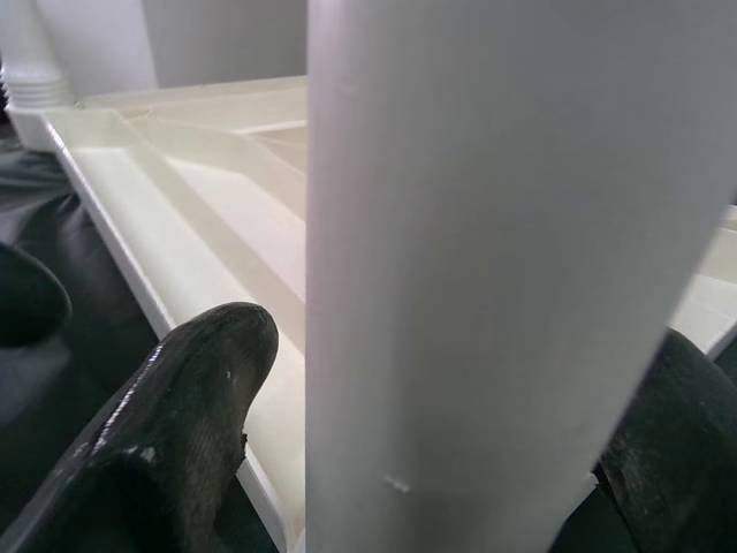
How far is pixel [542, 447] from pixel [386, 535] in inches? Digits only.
1.0
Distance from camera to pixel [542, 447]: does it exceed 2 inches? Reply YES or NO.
YES
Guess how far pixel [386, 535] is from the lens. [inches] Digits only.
2.7
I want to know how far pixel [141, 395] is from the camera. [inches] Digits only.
2.4
